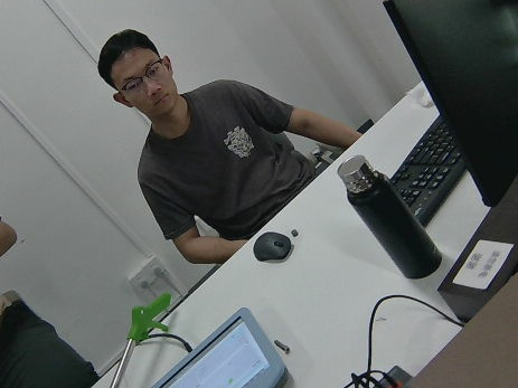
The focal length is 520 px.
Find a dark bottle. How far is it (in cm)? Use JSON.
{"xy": [371, 195], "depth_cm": 77.5}
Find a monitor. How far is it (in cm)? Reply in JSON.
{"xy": [477, 39], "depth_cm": 64.0}
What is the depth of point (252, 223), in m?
1.58
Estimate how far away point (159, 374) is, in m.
1.09
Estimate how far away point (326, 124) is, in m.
1.60
